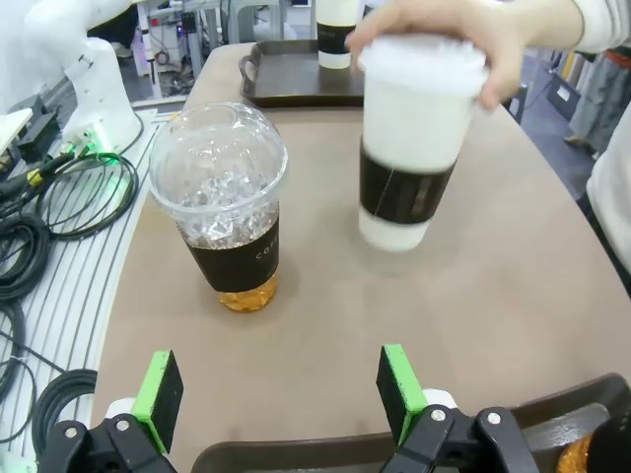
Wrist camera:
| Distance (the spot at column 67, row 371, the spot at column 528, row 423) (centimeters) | 55.1 |
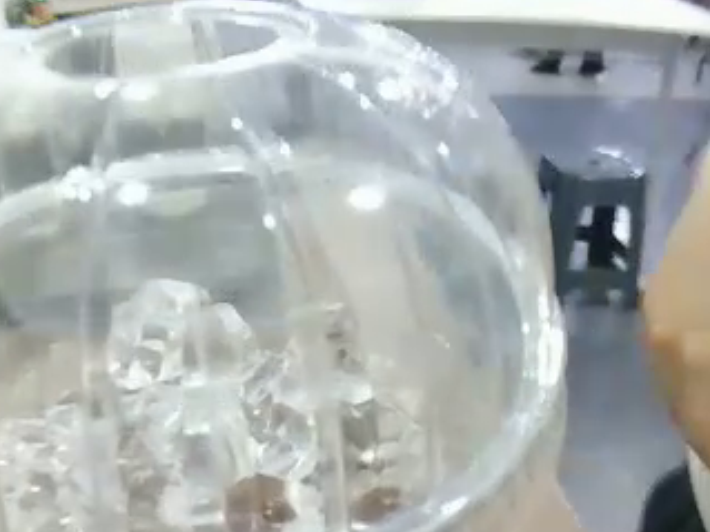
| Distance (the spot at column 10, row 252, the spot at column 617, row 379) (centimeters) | 204.6 |
